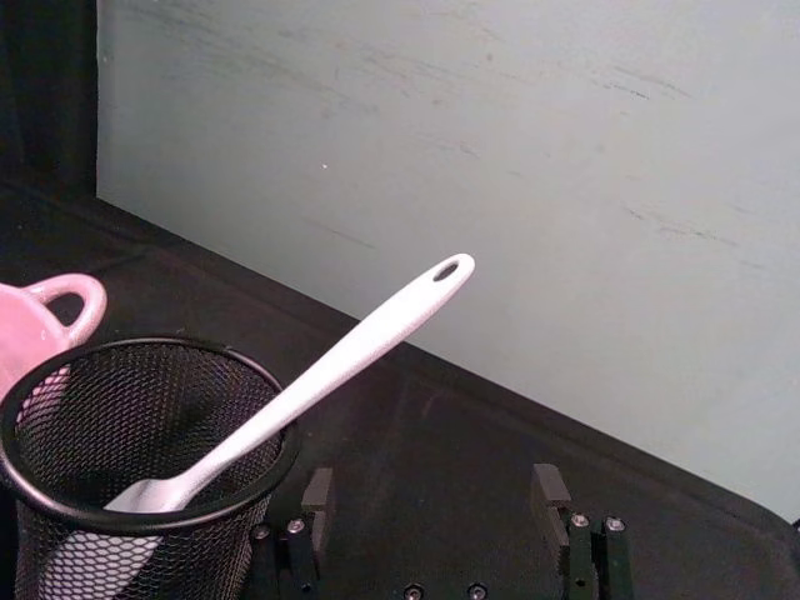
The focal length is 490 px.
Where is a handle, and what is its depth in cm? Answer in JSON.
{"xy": [395, 319], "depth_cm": 17.0}
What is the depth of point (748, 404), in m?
0.679
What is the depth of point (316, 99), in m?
0.706
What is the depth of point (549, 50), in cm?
59.8
